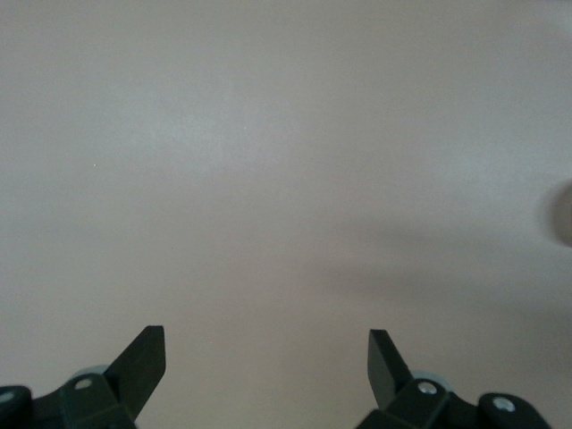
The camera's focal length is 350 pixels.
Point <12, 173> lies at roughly 65 cm from the camera.
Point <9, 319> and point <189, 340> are 37 cm apart.
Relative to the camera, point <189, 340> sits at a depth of 66 cm.
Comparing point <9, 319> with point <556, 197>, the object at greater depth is point <9, 319>.
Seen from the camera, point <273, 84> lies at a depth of 60 cm.
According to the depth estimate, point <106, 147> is 63 cm from the camera.
